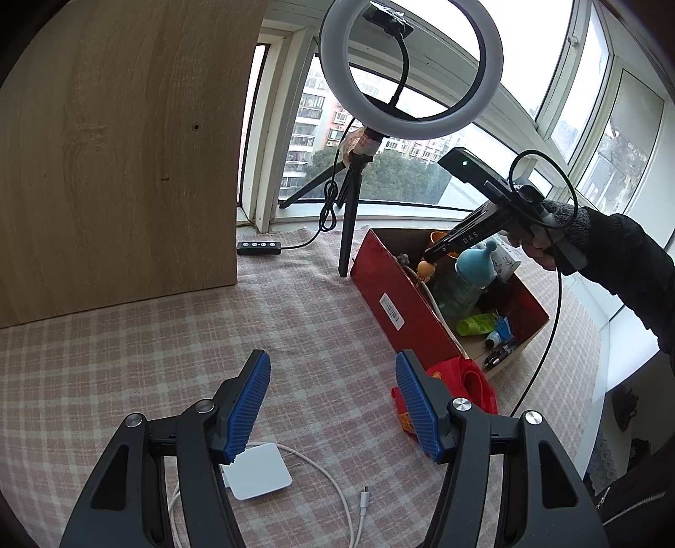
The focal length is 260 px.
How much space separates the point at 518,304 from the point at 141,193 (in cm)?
59.6

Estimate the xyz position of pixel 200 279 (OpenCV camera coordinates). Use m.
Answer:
(-0.165, -0.009, 0.292)

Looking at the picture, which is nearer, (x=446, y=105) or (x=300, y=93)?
(x=300, y=93)

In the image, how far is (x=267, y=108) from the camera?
10.91 inches

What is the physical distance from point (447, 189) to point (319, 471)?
0.741 metres

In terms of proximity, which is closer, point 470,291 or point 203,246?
point 203,246

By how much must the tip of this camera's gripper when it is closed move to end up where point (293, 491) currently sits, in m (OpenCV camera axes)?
(-0.037, 0.150, 0.050)

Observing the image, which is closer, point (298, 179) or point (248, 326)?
point (248, 326)

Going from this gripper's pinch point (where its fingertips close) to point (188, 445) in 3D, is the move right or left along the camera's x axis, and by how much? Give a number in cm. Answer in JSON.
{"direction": "left", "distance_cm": 4.0}

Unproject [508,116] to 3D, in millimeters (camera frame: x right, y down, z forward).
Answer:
(413, -405, 419)

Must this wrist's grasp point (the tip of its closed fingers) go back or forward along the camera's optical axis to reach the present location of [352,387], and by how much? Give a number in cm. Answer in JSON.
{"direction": "forward", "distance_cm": 14.3}

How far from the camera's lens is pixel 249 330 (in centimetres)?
28.6

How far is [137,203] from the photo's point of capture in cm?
20.1

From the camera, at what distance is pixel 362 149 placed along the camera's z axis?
30.1 centimetres

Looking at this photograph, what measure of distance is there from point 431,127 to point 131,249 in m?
0.386

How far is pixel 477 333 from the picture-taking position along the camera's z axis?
0.376m

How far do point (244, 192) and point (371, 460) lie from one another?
0.410 metres

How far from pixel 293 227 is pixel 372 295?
187mm

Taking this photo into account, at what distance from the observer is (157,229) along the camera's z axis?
0.750 ft

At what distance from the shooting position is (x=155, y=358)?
223 mm

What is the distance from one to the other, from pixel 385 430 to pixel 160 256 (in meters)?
0.315

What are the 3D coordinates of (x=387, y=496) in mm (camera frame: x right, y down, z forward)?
(52, 209, 194)

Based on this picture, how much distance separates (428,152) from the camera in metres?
0.531

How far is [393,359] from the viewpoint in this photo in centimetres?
31.4

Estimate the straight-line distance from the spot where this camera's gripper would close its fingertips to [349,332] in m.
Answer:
0.197

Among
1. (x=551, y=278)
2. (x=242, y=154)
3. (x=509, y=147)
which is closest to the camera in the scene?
(x=242, y=154)

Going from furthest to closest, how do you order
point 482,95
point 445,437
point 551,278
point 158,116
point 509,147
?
point 551,278
point 509,147
point 482,95
point 158,116
point 445,437
